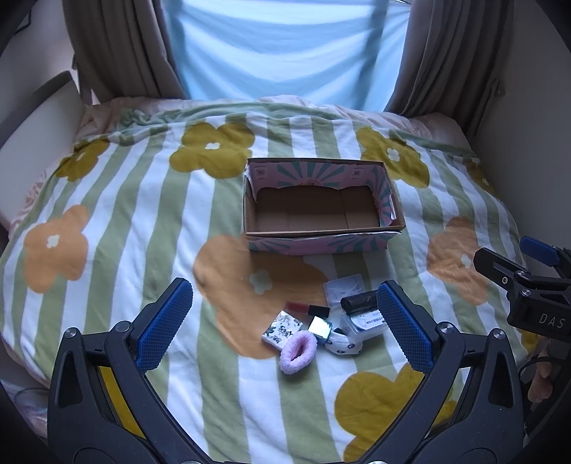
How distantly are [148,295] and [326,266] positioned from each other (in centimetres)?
34.5

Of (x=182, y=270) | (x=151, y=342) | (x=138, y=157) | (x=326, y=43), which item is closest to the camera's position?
(x=151, y=342)

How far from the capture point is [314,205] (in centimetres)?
47.4

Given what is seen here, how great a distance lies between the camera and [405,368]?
0.940ft

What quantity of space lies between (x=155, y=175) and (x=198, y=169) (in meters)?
0.113

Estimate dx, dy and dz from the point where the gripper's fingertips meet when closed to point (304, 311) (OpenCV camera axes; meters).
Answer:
(0.032, 0.119, 0.224)

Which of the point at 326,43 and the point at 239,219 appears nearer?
the point at 239,219

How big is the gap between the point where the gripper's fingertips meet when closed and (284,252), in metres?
0.277

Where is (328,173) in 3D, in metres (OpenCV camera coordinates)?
(0.090, -0.101, 0.455)

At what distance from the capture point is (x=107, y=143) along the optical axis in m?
0.514

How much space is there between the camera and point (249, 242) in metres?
0.376

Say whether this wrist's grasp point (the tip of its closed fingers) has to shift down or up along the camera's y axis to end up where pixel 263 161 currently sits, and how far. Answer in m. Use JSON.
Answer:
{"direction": "up", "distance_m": 0.150}

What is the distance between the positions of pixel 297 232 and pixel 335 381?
10.19 inches

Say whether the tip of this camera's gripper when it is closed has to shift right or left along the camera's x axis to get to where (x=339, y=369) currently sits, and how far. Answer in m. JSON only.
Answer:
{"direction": "right", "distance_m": 0.089}

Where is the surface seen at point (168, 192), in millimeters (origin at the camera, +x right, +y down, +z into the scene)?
(-270, -66, 453)

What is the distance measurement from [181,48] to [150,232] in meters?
0.706

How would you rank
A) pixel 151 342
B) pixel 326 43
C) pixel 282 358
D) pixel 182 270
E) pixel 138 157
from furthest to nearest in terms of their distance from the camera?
1. pixel 326 43
2. pixel 138 157
3. pixel 182 270
4. pixel 282 358
5. pixel 151 342

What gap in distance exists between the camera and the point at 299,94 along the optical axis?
0.876 meters

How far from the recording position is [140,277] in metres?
0.348

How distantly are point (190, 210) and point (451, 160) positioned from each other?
90.5cm

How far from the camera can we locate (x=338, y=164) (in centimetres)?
43.2

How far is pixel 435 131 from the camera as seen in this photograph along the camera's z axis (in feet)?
2.357

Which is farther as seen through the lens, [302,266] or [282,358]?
[302,266]

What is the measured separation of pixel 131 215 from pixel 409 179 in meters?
0.721

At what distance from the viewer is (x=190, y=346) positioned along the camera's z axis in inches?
11.65

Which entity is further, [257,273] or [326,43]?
[326,43]

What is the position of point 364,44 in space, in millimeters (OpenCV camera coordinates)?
(326, -733, 656)
